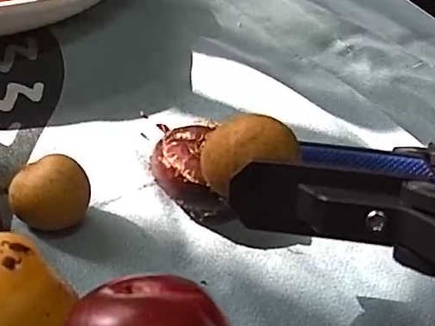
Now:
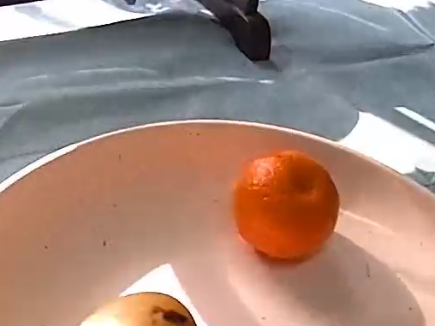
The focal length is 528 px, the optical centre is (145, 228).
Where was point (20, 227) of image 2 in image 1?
out of view
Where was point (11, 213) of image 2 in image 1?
out of view
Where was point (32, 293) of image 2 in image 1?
out of view
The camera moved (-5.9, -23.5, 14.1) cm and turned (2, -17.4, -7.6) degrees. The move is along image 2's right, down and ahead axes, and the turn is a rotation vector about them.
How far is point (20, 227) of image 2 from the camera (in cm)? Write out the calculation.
Match in image 1: out of view, so can't triangulate
Estimated depth ≈ 20.4 cm
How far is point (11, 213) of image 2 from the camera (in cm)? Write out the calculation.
Match in image 1: out of view, so can't triangulate
Estimated depth ≈ 20.2 cm
